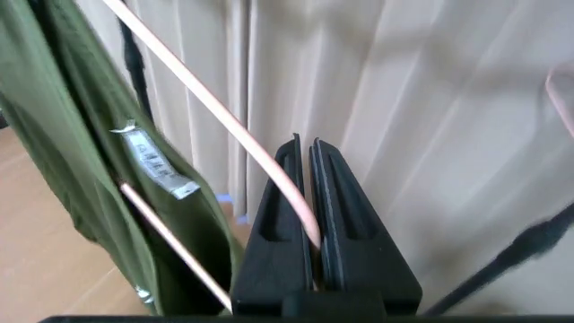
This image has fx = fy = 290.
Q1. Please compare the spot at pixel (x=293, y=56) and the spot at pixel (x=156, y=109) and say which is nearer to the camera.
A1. The spot at pixel (x=293, y=56)

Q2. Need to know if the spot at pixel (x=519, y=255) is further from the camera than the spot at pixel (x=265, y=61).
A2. Nope

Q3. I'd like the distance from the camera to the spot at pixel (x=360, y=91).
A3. Approximately 674 mm

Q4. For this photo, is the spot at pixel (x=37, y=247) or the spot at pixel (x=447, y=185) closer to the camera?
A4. The spot at pixel (x=447, y=185)

